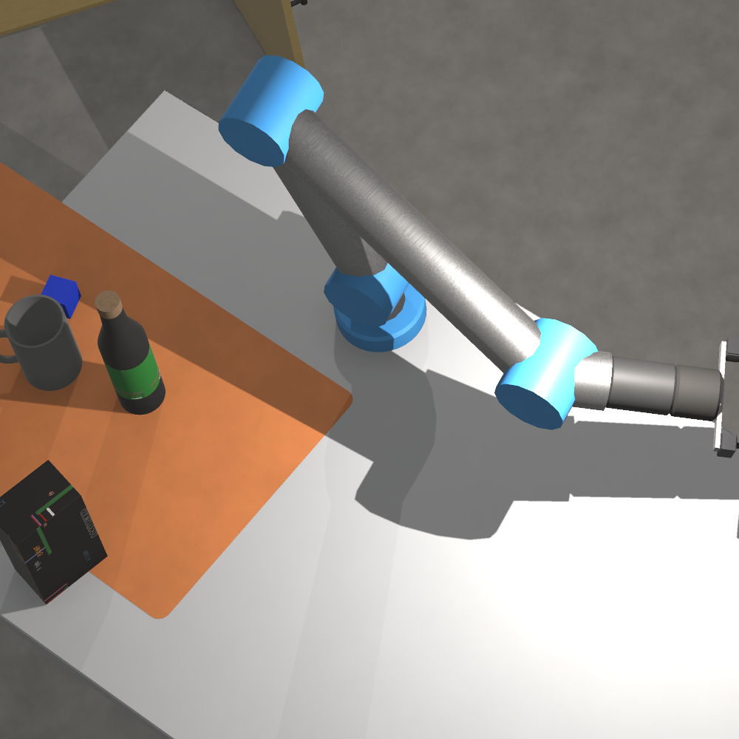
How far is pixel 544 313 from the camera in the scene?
4.615 m

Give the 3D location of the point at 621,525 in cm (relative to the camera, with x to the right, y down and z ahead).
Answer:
(30.3, 18.7, 351.7)

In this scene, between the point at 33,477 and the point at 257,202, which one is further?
the point at 257,202

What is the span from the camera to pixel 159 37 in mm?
4962

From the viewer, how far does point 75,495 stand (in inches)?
134.99

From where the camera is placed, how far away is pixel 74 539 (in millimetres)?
3488

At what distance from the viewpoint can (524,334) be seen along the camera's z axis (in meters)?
3.341

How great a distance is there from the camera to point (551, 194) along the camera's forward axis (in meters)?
4.722

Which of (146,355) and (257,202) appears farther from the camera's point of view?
(257,202)

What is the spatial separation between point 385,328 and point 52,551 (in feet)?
1.670

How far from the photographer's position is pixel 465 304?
131.55 inches

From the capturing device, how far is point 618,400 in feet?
10.997

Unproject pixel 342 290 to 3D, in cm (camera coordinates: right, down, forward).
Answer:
(-3.3, -9.7, 357.7)

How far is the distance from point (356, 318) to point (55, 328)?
1.275 ft

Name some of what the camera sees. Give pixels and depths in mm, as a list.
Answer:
- box (48,532): 3435 mm

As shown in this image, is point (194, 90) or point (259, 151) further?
point (194, 90)

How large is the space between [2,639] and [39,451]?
85.8cm

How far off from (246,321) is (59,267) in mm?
265
